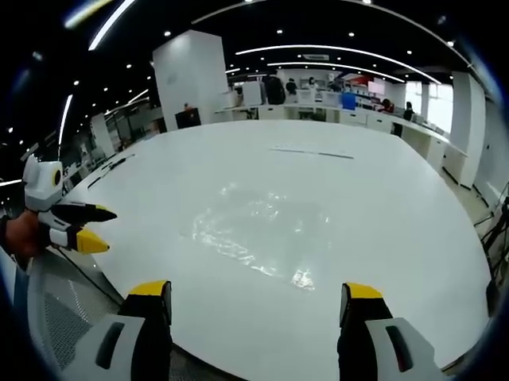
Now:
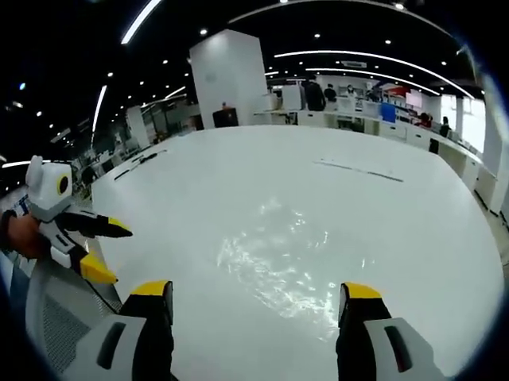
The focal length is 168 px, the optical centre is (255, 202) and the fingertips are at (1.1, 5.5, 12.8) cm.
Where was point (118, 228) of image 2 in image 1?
[105, 211]
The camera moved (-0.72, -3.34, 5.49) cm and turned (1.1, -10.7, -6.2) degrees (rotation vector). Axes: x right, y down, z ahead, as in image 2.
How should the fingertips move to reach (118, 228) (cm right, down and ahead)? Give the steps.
Match in image 1: (105, 211)
Lens distortion: too large to triangulate
Depth: about 19.9 cm
Right of the camera: about -21.6 cm
Down from the camera: about 4.1 cm
Offset = (right, down, depth) - fingertips = (-21.6, 4.1, 19.9) - (1.1, 5.5, 12.8) = (-22.7, -1.4, 7.1) cm
Between the fingers? no
